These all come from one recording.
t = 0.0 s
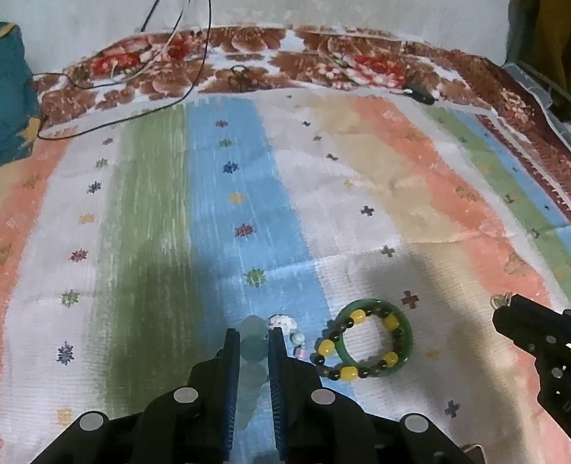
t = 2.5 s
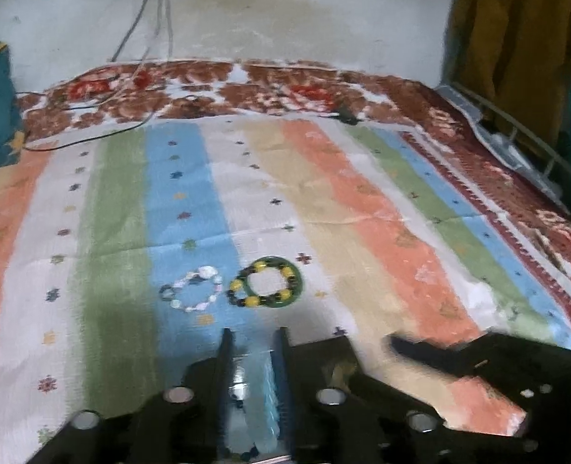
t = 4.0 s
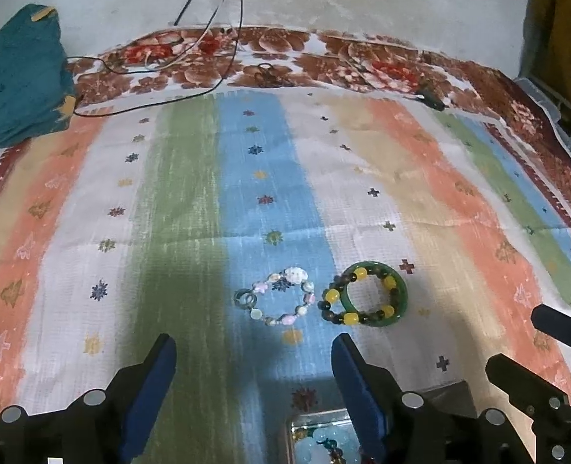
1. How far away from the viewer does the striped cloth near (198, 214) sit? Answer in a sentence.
I'd estimate 34.6 cm.
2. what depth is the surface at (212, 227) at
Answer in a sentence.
It's about 33.5 cm away.
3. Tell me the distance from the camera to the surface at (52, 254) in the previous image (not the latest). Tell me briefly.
About 32.4 cm.
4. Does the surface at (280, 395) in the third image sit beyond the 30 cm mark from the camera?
No.
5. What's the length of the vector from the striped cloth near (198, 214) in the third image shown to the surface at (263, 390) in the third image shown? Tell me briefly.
Close to 21.2 cm.
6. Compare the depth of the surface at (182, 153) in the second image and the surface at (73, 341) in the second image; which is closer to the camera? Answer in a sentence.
The surface at (73, 341) in the second image is closer to the camera.
